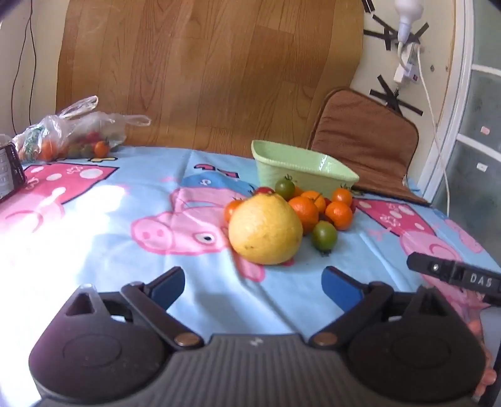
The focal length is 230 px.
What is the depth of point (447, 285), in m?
0.226
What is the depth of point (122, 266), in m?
0.163
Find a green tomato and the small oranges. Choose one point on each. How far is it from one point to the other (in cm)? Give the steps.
Green tomato: pixel (324, 235), depth ≈ 23.2 cm
Small oranges: pixel (304, 210), depth ≈ 24.5 cm
Gap in the image plane ≈ 3.2 cm
Depth gap = 24.5 − 23.2 = 1.3 cm
Straight-line distance = √(gap in the image plane² + depth gap²) = √(3.2² + 1.3²) = 3.5 cm
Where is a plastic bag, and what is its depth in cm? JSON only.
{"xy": [78, 131], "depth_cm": 31.9}
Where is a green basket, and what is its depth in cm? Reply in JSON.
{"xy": [301, 171], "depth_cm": 30.9}
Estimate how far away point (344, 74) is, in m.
0.466
